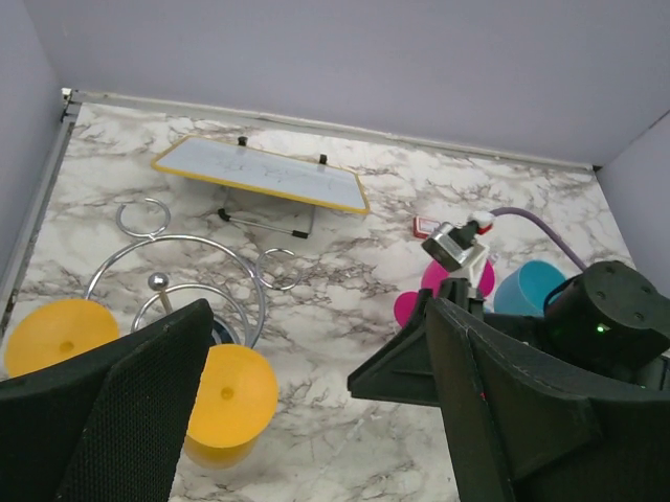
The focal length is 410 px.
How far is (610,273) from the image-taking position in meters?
0.256

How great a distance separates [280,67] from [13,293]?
0.536 m

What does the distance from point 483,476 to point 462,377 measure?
24 millimetres

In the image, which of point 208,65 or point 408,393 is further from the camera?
point 208,65

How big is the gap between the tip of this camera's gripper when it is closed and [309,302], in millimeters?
493

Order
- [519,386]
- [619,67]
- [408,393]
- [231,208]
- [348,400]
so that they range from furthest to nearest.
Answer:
[619,67]
[231,208]
[348,400]
[408,393]
[519,386]

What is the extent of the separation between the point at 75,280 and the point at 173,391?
553 millimetres

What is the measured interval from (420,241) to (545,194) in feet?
1.189

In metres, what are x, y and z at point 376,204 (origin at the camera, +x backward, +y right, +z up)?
(-0.764, 0.070, 0.097)

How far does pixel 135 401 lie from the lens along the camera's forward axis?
9.2 centimetres

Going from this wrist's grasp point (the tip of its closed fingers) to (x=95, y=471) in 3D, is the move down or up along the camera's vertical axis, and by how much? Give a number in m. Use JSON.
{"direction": "down", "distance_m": 0.022}

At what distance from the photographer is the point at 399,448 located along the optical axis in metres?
0.569

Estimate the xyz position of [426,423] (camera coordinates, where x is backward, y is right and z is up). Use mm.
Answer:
(-596, 128, -243)

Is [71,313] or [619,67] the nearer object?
[71,313]

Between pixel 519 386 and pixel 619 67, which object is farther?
pixel 619 67

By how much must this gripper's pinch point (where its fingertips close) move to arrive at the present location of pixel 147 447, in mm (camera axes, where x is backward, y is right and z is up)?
(52, -39, -27)

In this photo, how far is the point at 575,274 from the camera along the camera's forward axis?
0.809 m

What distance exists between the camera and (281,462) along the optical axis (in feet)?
1.720

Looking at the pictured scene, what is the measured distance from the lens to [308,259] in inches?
26.51

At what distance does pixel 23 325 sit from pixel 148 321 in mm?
262

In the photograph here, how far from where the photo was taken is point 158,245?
0.620 m

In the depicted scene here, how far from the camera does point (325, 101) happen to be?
792mm

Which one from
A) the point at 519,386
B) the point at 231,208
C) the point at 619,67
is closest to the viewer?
the point at 519,386

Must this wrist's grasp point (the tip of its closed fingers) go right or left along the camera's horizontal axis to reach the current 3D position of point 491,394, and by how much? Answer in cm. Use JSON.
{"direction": "right", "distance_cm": 4.1}

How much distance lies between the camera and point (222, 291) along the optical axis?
61.0 centimetres

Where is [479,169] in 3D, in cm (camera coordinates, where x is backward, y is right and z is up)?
(-88.4, 30.5, 18.7)
